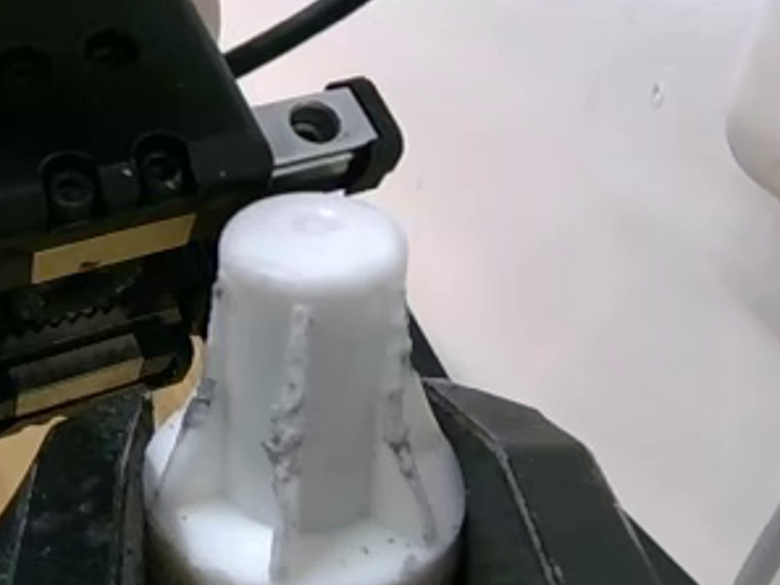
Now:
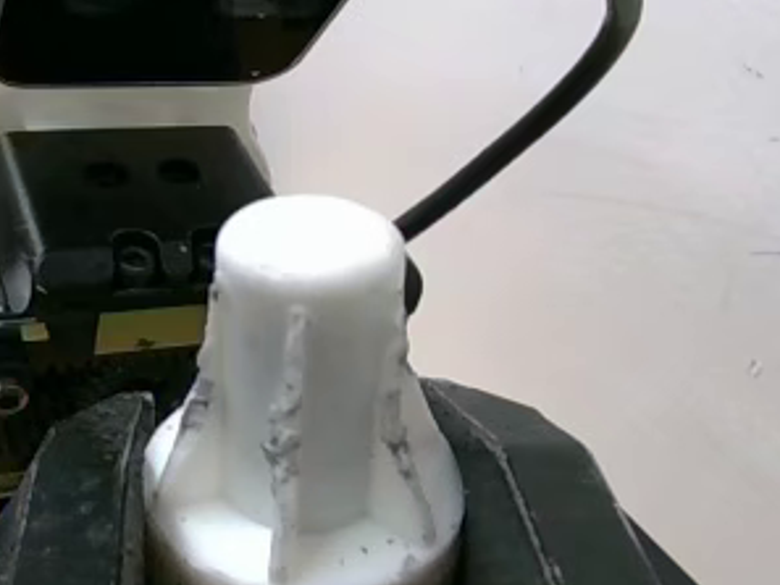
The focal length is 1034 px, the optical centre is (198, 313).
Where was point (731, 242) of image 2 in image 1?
out of view
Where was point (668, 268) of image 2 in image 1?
out of view
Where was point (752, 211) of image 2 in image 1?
out of view
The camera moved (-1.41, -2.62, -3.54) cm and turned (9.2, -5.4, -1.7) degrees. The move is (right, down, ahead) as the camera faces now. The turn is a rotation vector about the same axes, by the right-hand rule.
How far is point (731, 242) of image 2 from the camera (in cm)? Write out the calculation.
In image 1: out of view, so can't triangulate
Depth ≈ 29.5 cm
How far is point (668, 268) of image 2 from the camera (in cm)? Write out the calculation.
In image 1: out of view, so can't triangulate
Depth ≈ 32.3 cm
